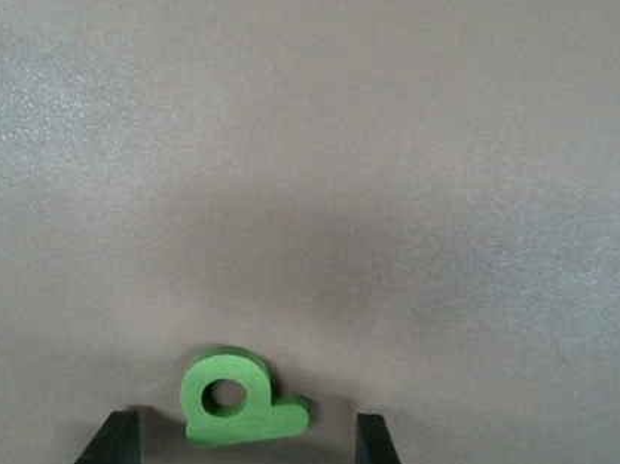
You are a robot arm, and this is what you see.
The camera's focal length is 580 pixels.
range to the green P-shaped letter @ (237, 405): 0.156 m
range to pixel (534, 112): 0.158 m
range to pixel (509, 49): 0.156 m
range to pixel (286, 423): 0.152 m
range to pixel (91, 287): 0.152 m
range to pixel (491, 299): 0.161 m
